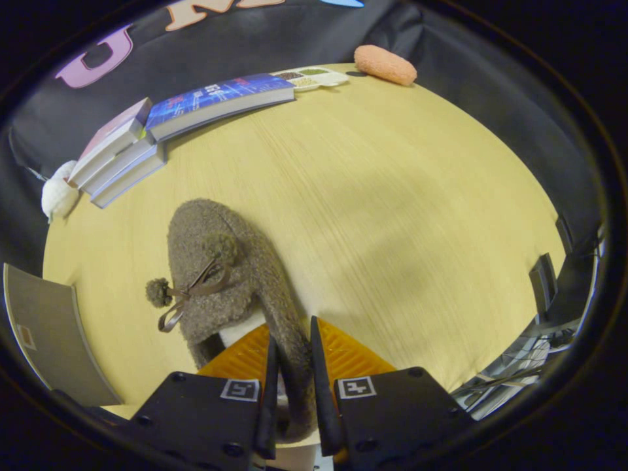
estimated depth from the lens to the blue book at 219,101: 28.2 cm
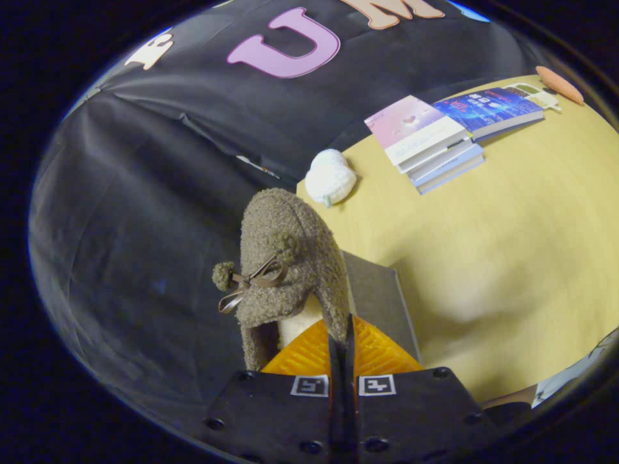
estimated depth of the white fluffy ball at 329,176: 51.7 cm
